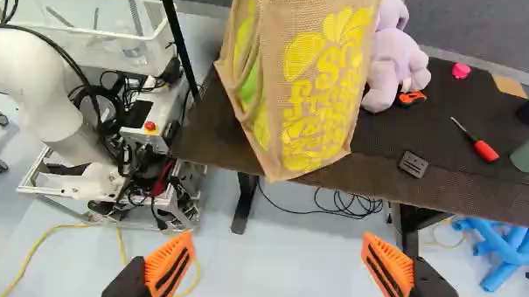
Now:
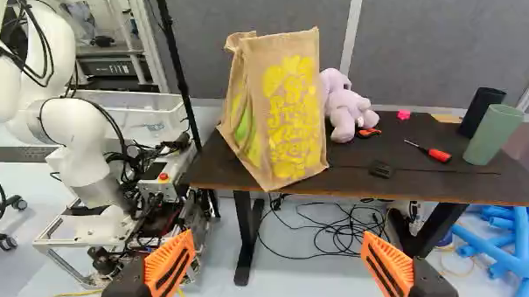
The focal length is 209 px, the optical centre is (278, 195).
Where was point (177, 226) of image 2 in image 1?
[170, 186]
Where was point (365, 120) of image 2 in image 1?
[413, 82]
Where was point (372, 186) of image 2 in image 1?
[393, 188]
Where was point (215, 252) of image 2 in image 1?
[213, 196]
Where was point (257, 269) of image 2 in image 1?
[255, 219]
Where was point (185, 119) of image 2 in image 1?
[172, 44]
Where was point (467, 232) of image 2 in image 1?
hidden
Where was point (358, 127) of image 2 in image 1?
[400, 92]
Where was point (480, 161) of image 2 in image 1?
[528, 168]
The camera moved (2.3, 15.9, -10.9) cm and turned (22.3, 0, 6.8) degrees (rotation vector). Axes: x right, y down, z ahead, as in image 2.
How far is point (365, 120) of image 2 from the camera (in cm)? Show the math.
In image 1: (413, 82)
Lens distortion: small
With the camera's turn undone = (413, 82) rotated by (-22.3, 0, -6.8) degrees = (388, 160)
Disparity in y = 160 - 120 = 40 px
Pixels from centre = 160 - 195 = -35 px
Depth = (focal length * move down - pixels from centre * move ahead) / disparity = (209 * 15.9 - (-35) * (-10.9)) / 40 = (3323.1 - 381.5) / 40 = 2941.6 / 40 = 73.5 cm
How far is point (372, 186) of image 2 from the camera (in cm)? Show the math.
In image 1: (393, 188)
Lens distortion: small
With the camera's turn undone = (393, 188) rotated by (-22.3, 0, -6.8) degrees = (402, 258)
Disparity in y = 258 - 186 = 72 px
Pixels from centre = 258 - 195 = 63 px
Depth = (focal length * move down - pixels from centre * move ahead) / disparity = (209 * 15.9 - 63 * (-10.9)) / 72 = (3323.1 - (-686.7)) / 72 = 4009.8 / 72 = 55.7 cm
